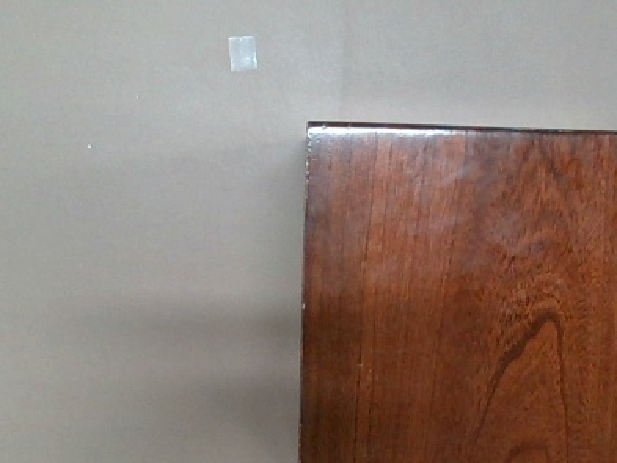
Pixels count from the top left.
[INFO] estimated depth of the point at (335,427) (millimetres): 386
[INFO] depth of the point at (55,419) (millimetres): 590
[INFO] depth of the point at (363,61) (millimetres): 569
